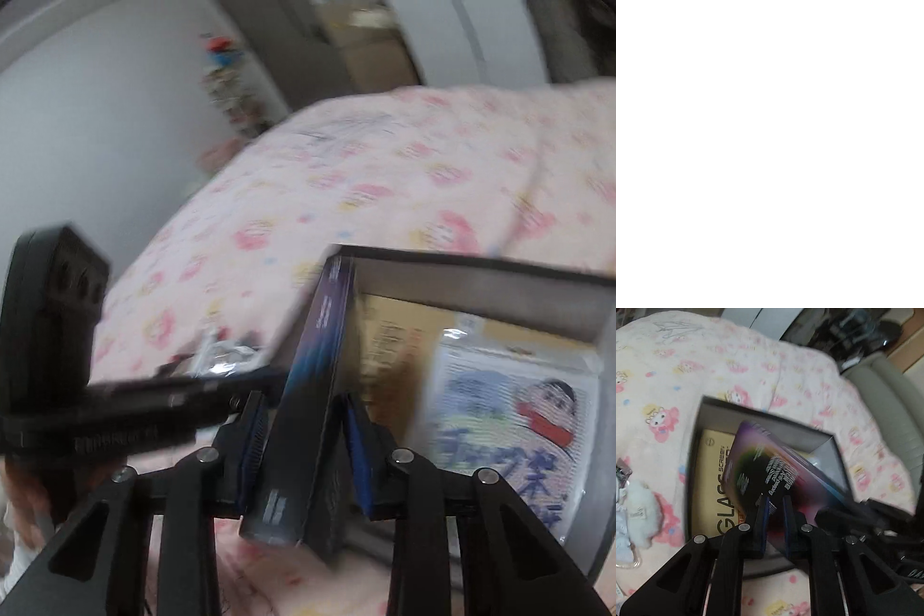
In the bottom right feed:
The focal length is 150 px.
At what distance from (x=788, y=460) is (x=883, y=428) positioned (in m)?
0.914

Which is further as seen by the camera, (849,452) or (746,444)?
(849,452)

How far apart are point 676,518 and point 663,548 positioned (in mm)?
55

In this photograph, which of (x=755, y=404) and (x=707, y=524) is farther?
(x=755, y=404)

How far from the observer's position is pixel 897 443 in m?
0.600

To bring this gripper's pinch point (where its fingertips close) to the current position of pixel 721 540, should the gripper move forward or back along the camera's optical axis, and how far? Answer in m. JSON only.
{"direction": "back", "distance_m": 0.063}

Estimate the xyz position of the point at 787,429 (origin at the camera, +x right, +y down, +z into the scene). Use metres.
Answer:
(0.032, -0.059, 0.260)

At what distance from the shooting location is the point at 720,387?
31.7 centimetres

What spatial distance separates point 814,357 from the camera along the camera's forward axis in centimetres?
73.3

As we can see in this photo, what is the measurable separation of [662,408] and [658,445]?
87 millimetres

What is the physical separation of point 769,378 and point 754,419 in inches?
12.11

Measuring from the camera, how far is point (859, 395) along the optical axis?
78.7cm

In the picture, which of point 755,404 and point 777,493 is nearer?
point 777,493

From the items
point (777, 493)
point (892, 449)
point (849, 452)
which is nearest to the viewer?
point (777, 493)

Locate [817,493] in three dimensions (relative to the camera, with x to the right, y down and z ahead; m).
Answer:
(0.036, 0.024, 0.105)

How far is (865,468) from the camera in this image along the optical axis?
432 mm

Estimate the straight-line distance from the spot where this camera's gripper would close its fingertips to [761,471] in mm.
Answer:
30

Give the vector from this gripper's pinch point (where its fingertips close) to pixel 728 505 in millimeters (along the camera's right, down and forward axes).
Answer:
(-65, 26, 69)

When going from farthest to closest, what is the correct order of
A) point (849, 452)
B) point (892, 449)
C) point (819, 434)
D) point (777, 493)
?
point (892, 449) → point (849, 452) → point (819, 434) → point (777, 493)

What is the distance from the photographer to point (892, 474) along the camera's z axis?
16.02 inches

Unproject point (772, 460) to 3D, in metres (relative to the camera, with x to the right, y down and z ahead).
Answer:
(0.002, -0.001, 0.123)

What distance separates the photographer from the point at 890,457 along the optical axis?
1.483 ft

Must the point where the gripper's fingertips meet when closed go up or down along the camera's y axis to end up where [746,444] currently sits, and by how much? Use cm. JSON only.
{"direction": "up", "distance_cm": 5.3}

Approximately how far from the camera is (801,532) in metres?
0.069

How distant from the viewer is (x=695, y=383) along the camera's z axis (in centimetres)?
28.5

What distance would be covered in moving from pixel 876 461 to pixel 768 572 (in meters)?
0.537

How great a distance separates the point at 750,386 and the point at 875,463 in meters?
0.511
